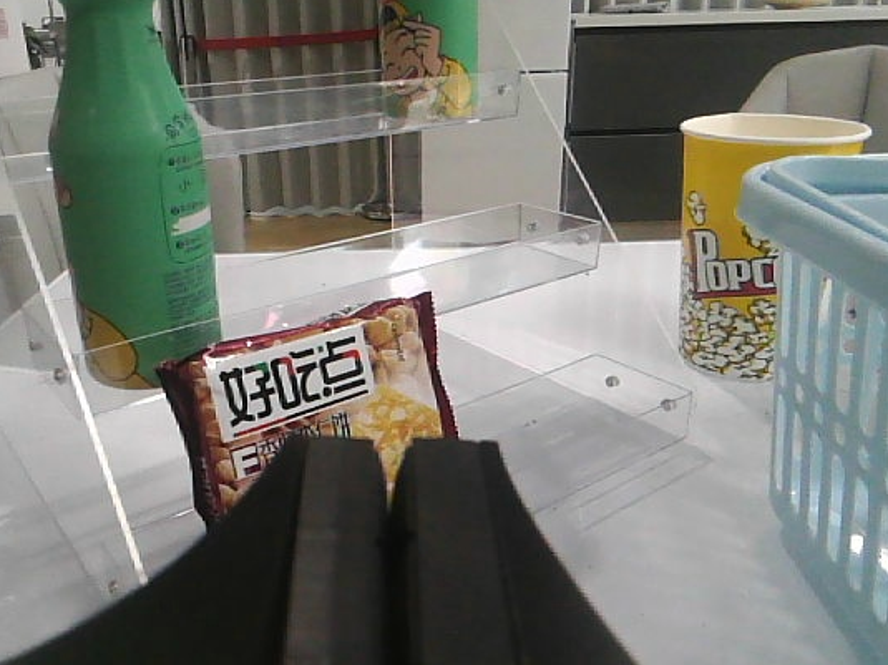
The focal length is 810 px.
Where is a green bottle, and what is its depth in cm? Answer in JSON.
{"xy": [123, 136], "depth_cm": 34.3}
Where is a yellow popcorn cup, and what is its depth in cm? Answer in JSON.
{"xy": [729, 264], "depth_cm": 56.8}
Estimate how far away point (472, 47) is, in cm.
53.4
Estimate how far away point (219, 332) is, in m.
0.39
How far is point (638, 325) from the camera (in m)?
0.70
